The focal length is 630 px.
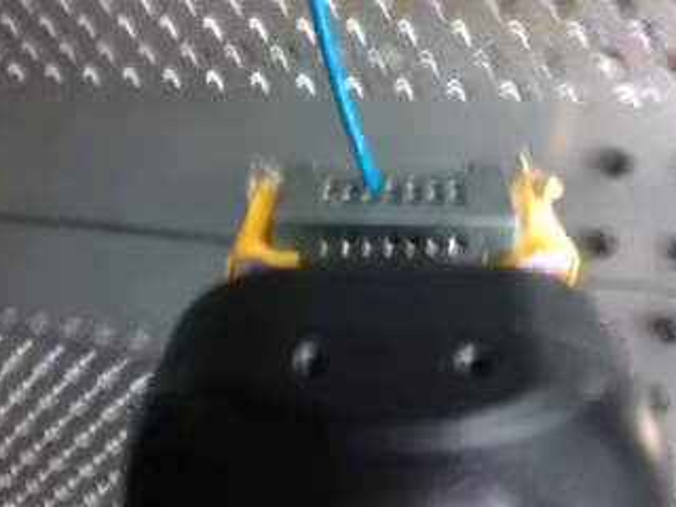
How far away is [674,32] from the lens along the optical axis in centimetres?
20.7

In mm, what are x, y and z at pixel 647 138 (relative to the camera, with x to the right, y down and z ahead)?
(110, -41, 222)

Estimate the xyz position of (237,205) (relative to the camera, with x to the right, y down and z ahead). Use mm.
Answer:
(-45, -21, 286)

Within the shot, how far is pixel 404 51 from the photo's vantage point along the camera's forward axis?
238 millimetres

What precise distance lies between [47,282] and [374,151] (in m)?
0.194

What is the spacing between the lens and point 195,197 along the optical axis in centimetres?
29.2

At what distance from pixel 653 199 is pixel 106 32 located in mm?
230

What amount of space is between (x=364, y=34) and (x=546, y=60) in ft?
0.222

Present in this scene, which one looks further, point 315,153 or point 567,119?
point 315,153

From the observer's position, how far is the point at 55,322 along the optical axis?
1.144ft

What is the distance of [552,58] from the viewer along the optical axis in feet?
0.729

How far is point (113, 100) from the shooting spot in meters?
0.286

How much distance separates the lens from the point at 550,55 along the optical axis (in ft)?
0.728

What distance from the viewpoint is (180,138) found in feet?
0.927

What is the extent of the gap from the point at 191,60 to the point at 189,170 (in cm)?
4.8

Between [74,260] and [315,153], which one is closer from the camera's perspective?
[315,153]

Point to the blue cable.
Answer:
[347, 96]

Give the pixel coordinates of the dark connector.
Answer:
(389, 216)

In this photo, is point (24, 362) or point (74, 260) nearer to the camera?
point (74, 260)
